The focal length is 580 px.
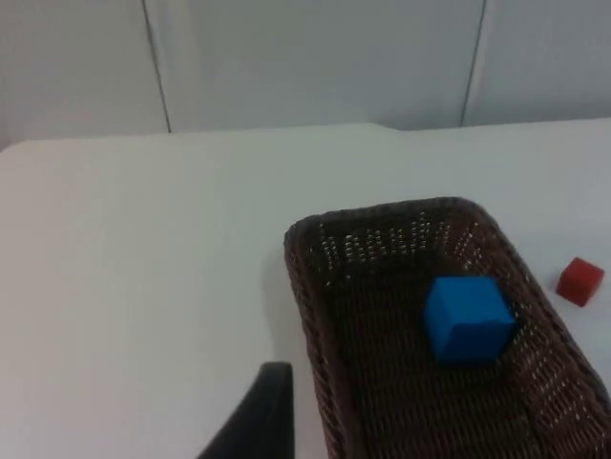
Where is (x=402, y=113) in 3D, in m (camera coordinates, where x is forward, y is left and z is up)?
(0.793, -0.126, 0.172)

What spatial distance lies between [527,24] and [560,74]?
0.10 m

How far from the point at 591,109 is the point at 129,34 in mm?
622

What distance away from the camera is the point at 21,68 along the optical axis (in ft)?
2.27

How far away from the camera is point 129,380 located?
1.584ft

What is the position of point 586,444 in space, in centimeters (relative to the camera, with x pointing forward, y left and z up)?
(39.9, -18.7, -13.7)

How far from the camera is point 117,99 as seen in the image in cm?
73.5

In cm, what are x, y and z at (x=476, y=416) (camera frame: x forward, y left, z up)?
(45.0, -12.8, -13.4)

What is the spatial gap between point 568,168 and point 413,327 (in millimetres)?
341

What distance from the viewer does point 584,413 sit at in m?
0.40

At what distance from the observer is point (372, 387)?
0.47 m

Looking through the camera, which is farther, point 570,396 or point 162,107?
point 162,107

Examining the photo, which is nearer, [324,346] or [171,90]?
[324,346]

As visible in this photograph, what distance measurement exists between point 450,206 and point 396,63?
272 mm

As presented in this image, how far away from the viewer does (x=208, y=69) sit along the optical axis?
71.9 cm

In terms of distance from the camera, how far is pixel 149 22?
671mm

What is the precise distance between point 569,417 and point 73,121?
2.121ft

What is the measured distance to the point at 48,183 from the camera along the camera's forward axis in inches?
27.03

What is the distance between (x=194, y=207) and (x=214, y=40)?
204 millimetres

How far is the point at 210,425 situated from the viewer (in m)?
0.45

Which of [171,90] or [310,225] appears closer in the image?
[310,225]
